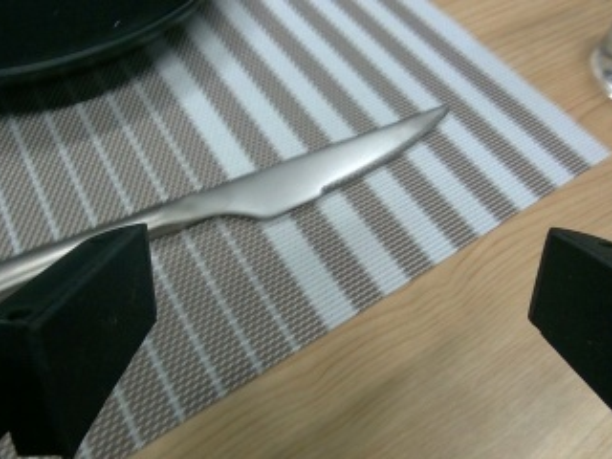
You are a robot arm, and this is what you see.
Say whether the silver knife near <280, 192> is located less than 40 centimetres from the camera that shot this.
Yes.
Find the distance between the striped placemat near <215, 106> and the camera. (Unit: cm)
The camera is 18.0 centimetres from the striped placemat near <215, 106>.
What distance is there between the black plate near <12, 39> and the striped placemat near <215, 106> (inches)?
It's about 3.7 inches.
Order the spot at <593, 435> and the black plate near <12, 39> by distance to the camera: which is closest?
The spot at <593, 435> is closest.
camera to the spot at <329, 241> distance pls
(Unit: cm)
Close to 15.1 centimetres.
